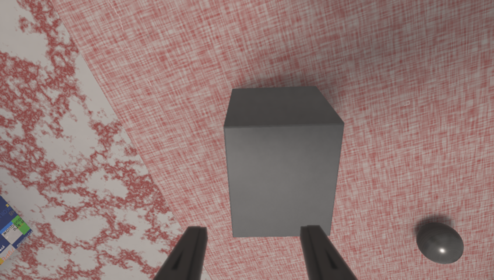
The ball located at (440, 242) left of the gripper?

No.

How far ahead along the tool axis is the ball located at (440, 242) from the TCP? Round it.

0.13 metres.

